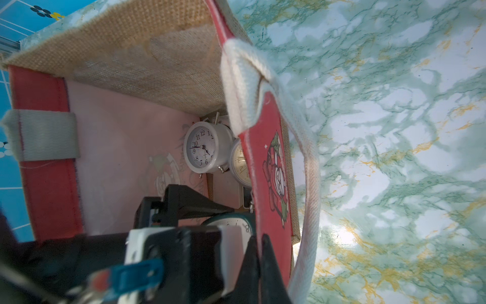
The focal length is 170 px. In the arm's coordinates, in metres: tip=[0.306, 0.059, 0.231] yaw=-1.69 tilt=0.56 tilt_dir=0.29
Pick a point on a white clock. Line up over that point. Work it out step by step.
White clock: at (208, 140)
Spot straight below the gripper: (280, 184)
Gap right in the image ≈ -0.109 m
Gap up in the image ≈ 0.070 m
Image right, in the arm's axes = (cos(yaw), sin(yaw)) = (cos(-1.69), sin(-1.69)) = (-0.119, -0.993)
Image up, in the arm's axes = (-sin(yaw), cos(yaw)) = (0.993, -0.119)
Move = gap right * image right + gap up * image up = -0.109 * (-0.119, -0.993) + 0.070 * (0.993, -0.119) = (0.082, 0.100) m
Goal = tip + move = (0.306, 0.059) + (0.082, 0.100) = (0.388, 0.159) m
Length of the move = sqrt(0.082^2 + 0.100^2) = 0.129 m
Lined up already (within 0.02 m)? 0.129 >= 0.02, so no
